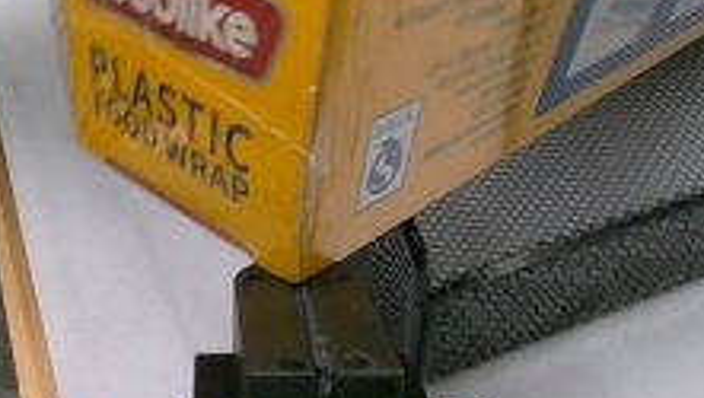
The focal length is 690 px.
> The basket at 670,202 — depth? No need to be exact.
It's roughly 7 in from the lens.
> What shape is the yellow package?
A rectangular box
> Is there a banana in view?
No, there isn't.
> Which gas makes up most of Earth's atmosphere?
Nitrogen
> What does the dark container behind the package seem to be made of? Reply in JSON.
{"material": "metal mesh"}
